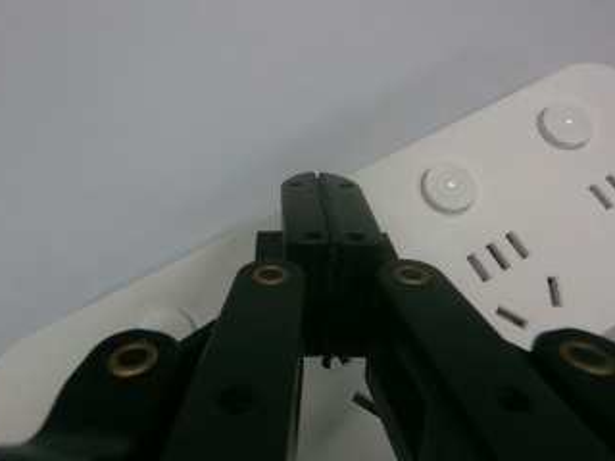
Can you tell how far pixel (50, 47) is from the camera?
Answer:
Approximately 16.7 centimeters.
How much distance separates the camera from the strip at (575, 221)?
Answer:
It's roughly 11.4 centimeters from the lens.
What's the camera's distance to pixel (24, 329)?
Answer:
Depth: 12.8 centimeters.
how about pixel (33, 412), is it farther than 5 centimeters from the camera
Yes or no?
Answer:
yes
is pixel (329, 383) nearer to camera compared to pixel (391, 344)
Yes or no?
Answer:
no
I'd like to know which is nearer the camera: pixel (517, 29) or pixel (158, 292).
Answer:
Pixel (158, 292) is nearer.
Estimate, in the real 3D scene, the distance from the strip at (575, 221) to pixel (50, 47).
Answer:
Straight line: 20.1 centimeters.
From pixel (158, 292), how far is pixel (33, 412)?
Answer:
Roughly 3.8 centimeters.
